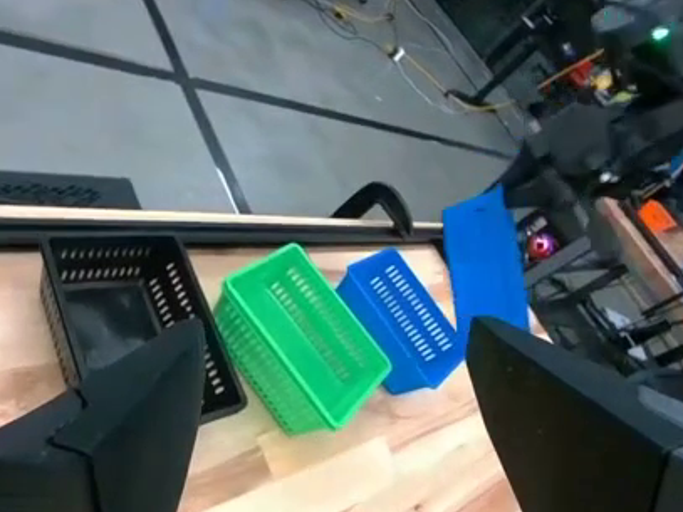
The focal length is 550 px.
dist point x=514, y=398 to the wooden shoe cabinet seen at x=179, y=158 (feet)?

This photo doesn't show any wooden shoe cabinet.

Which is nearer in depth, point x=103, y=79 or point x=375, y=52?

Point x=103, y=79

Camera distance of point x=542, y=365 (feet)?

About 0.3 ft

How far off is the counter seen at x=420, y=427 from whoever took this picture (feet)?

About 2.0 ft

